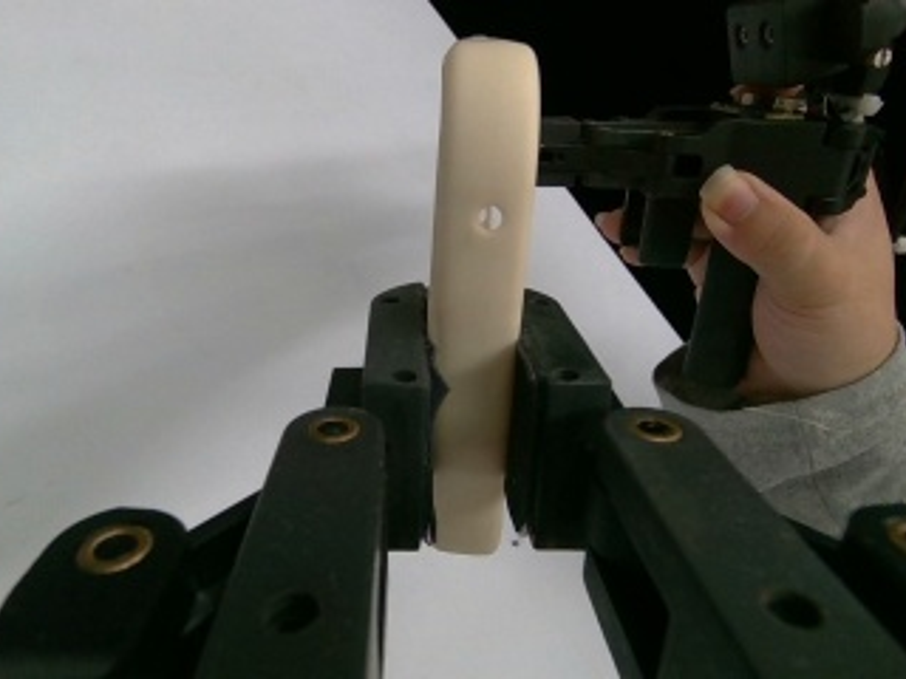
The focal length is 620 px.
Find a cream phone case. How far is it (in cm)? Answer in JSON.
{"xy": [491, 66], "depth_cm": 8.4}
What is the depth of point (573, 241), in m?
0.481
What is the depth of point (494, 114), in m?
0.086
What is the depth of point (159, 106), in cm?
27.6
